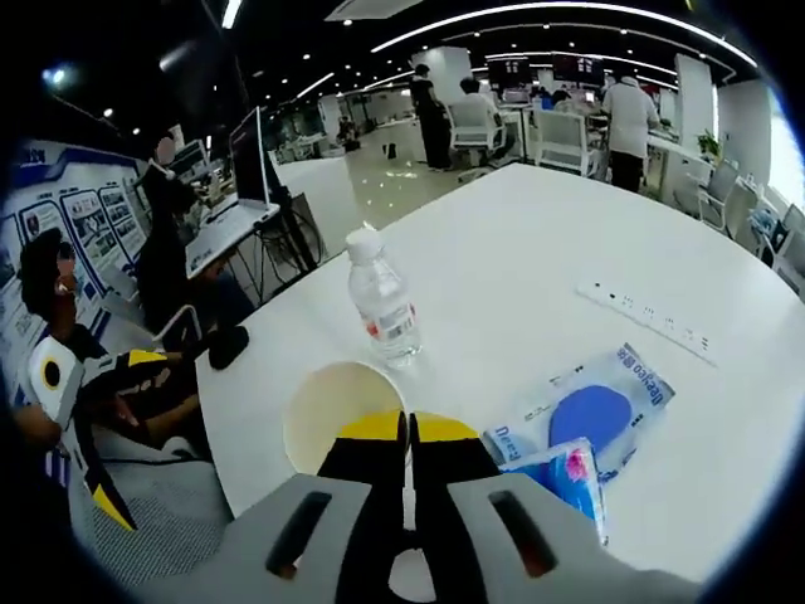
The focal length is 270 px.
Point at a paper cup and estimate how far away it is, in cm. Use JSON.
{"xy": [342, 393], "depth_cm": 13.8}
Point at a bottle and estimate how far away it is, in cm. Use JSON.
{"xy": [379, 290], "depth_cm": 25.0}
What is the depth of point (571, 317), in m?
0.323
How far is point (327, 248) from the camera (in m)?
2.024
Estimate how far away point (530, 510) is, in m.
0.042
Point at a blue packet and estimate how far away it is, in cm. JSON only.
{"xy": [562, 468], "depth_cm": 14.2}
